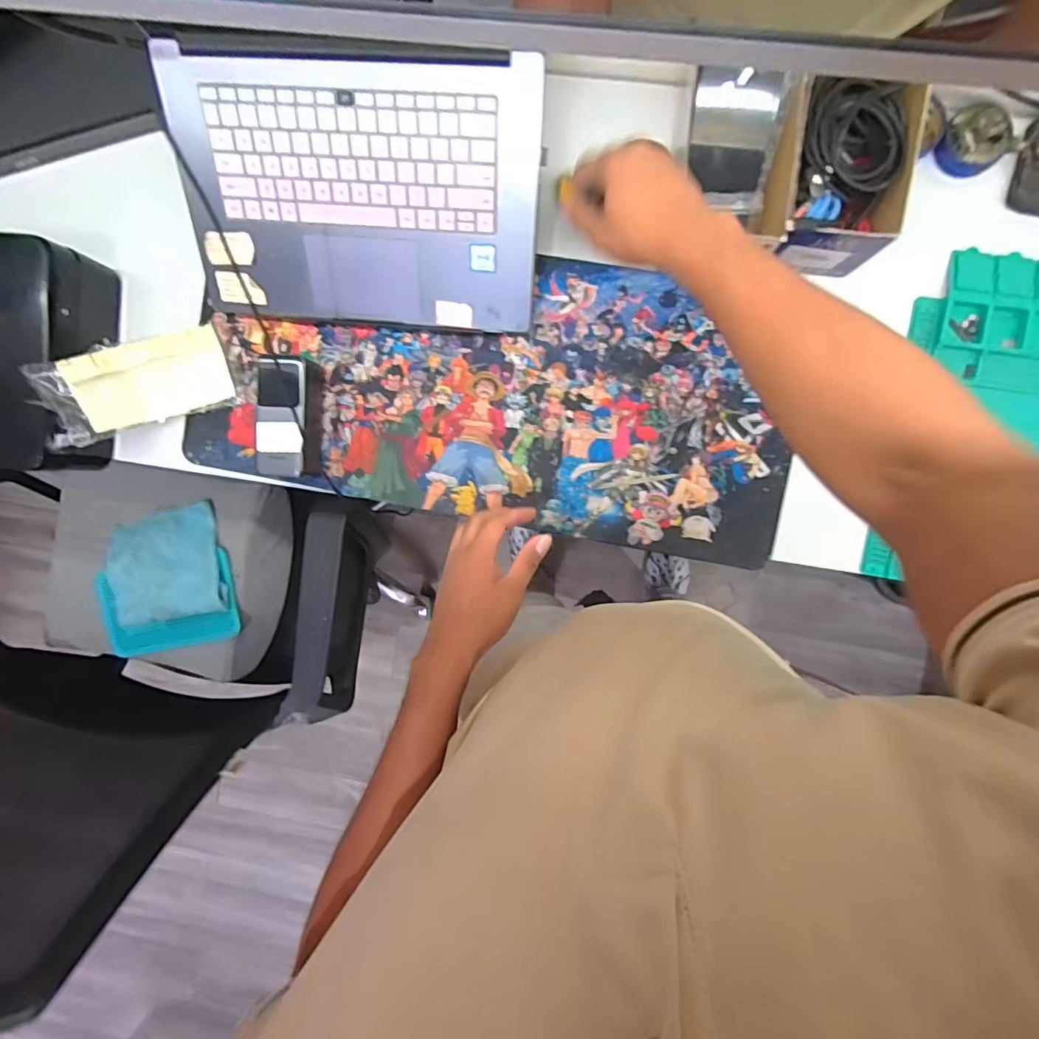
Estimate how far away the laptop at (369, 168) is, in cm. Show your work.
Edges: (164, 121), (542, 121)
Real size: about 38.2 cm
Size in the image = 542 - 164 = 378 px
Focal length: about 520 px
Depth = focal length * real size / size in the image = 520 * 38.2 / 378 = 52.6 cm
